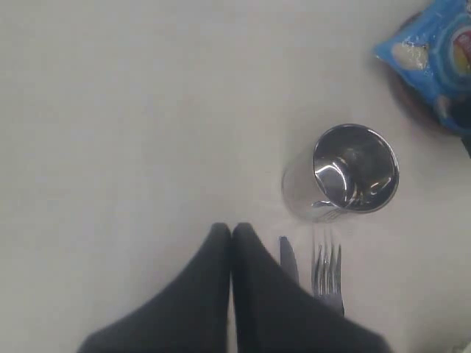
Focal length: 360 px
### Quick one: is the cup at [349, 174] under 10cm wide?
yes

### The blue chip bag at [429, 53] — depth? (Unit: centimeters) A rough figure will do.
36cm

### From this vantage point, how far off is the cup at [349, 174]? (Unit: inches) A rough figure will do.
13in

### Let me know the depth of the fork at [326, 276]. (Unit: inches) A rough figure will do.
13in

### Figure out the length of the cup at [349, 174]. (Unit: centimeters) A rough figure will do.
10cm

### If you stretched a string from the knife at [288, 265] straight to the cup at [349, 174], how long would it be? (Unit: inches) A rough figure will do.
4in

